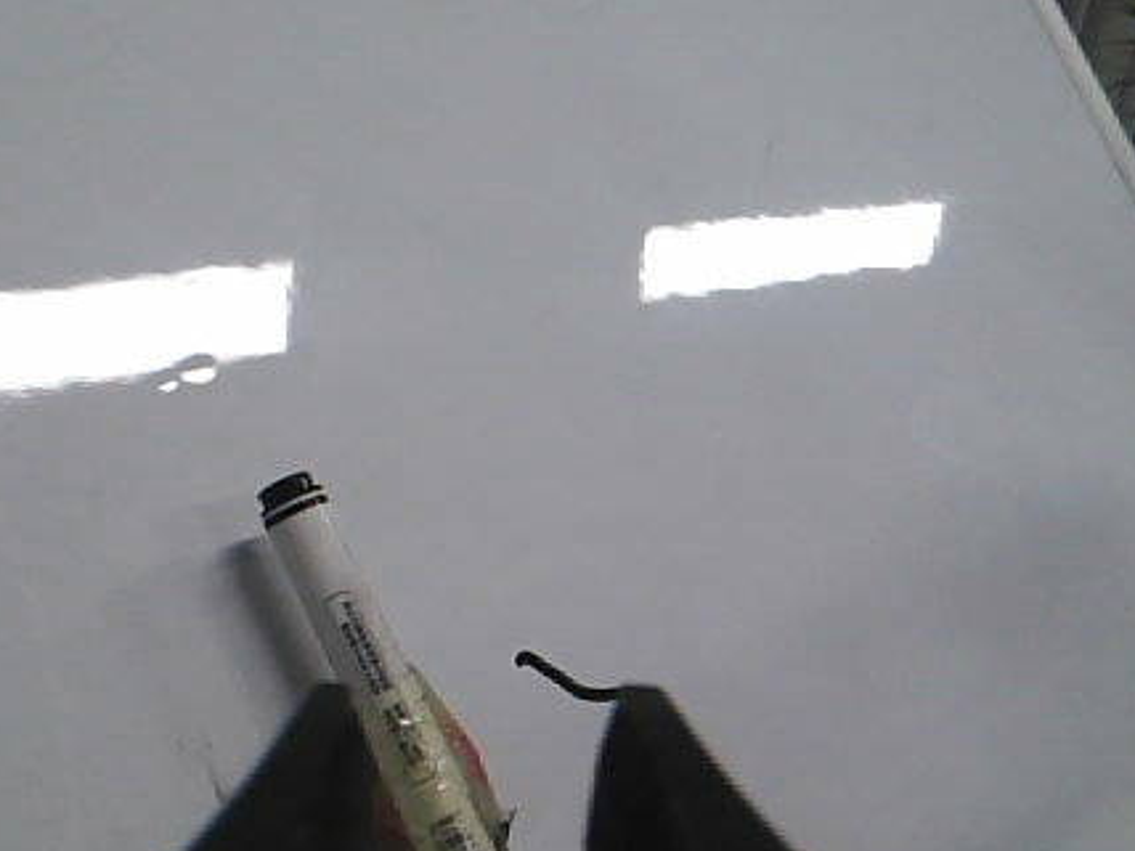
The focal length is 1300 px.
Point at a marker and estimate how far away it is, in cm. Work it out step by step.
Location: (393, 722)
Endpoints: (388, 790), (462, 755)
Apparent size = √((462 − 388)² + (790 − 755)²) = 82 px
Actual size ≈ 1.8 cm
Depth = focal length × actual size ÷ apparent size = 1300 × 1.8 ÷ 82 = 28.5 cm
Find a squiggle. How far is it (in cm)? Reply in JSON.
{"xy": [555, 672], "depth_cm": 32.9}
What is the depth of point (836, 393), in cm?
43.3
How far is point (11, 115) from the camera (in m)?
0.307
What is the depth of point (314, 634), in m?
0.298
